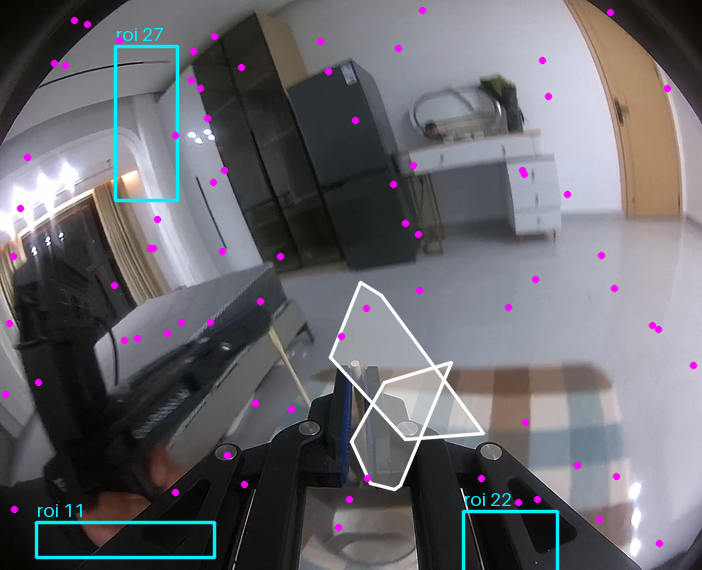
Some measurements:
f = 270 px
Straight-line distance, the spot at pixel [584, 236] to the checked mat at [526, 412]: 1.81 meters.
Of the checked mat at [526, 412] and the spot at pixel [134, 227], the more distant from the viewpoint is the spot at pixel [134, 227].
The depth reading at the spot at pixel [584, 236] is 1.36 meters.
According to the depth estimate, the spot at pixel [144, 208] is 2.84 meters from the camera.
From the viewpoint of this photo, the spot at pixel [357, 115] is 1.32 meters away.
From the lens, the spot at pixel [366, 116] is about 1.31 meters away.
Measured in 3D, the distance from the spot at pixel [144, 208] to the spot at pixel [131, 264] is 0.88 meters.
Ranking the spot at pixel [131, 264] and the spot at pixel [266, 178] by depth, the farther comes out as the spot at pixel [131, 264].
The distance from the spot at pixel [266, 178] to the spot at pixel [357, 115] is 0.89 meters.
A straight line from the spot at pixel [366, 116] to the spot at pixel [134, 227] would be 3.91 meters long.
